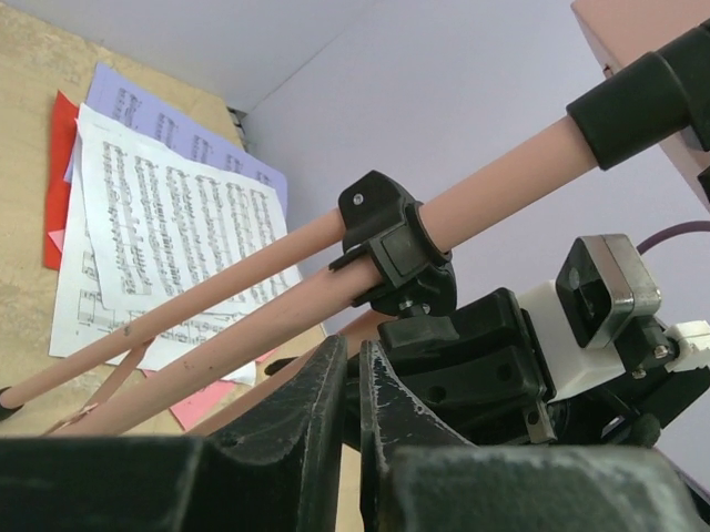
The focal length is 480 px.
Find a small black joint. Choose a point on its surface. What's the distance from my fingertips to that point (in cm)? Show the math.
Where the fingertips would meet: pixel (353, 347), depth ≈ 14.8 cm
Small black joint: pixel (386, 237), depth ≈ 15.7 cm
Ahead = object depth - fingertip depth = 15.7 - 14.8 = 0.9 cm
Right of the fingertips ≈ 1.0 cm
Down from the fingertips ≈ -3.4 cm
Straight-line distance = √(ahead² + right² + down²) = √(0.9² + 1.0² + (-3.4)²) = 3.7 cm
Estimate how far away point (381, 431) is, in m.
0.077
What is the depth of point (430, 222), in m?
0.163
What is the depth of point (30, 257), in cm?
39.0
